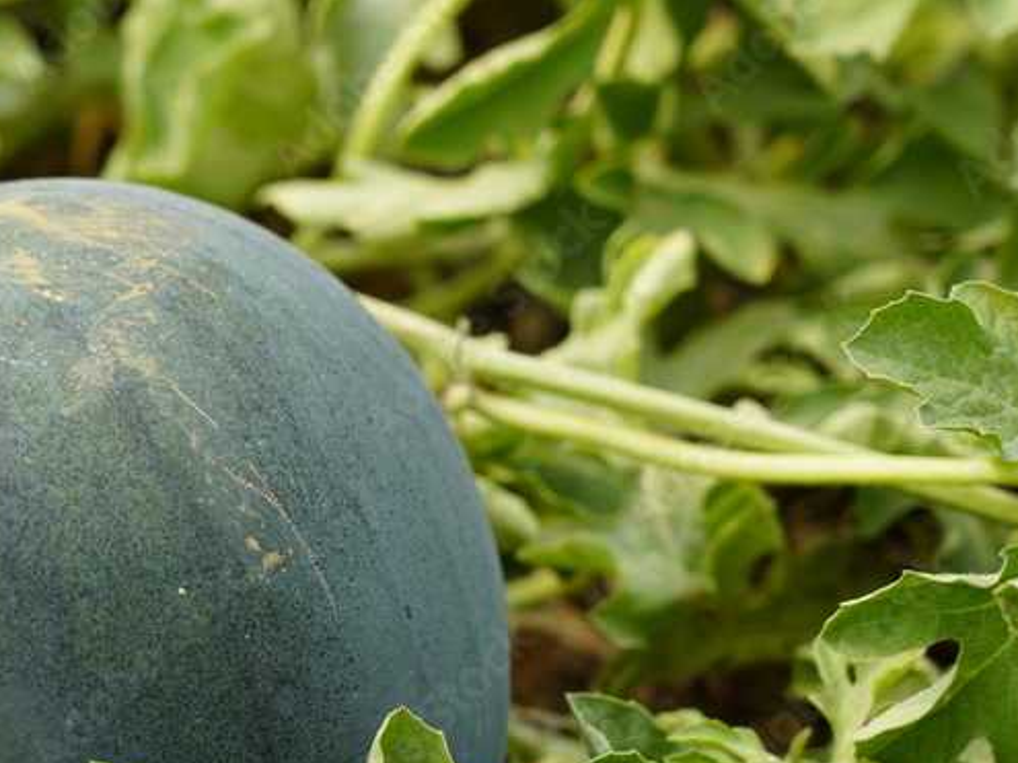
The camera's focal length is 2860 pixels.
Q1. Which one is closer to the lens, the curved vine stem @ (706,420) or the dark green watermelon, in this image?
A1. the dark green watermelon

